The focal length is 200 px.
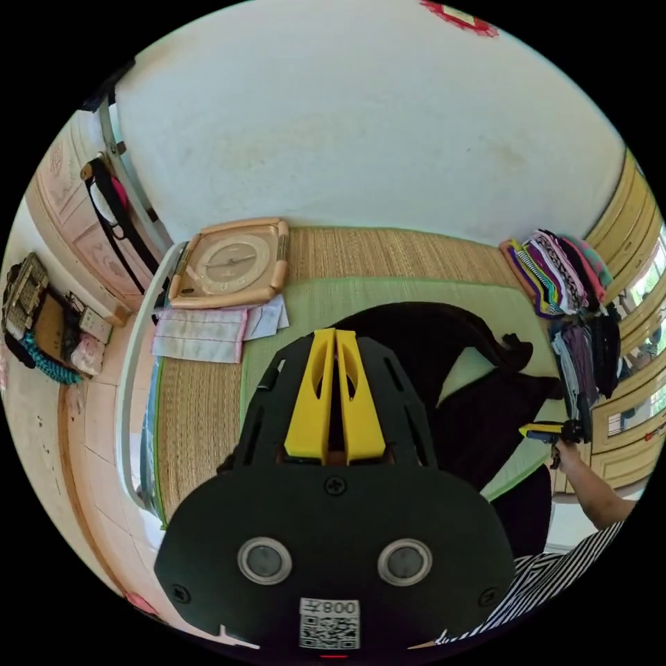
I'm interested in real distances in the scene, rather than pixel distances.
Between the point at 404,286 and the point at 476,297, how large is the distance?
32.5 cm

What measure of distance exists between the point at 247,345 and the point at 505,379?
0.809 metres

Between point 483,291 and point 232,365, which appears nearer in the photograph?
point 232,365

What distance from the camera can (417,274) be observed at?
64.5cm

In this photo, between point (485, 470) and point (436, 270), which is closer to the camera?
point (485, 470)

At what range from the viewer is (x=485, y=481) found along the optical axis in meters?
0.356

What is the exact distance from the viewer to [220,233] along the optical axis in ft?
1.986

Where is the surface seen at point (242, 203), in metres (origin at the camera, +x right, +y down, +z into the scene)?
(-0.334, -0.487, 0.555)

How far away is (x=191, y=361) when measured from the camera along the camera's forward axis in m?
0.461

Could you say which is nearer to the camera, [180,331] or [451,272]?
[180,331]

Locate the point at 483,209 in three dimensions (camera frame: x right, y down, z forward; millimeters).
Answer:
(674, -590, 611)

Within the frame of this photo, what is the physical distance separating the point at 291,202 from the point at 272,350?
532mm

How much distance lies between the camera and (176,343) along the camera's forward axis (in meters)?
0.456

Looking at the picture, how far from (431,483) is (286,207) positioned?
80.1 cm

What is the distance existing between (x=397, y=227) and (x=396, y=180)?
225 mm

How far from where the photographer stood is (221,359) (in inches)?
18.23

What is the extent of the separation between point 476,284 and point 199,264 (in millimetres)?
1071

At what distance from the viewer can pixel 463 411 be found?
45.0 centimetres

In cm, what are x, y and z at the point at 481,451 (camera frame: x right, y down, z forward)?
(40.6, 31.3, 39.5)

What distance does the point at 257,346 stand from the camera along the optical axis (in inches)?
19.55

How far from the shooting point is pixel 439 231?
756 mm
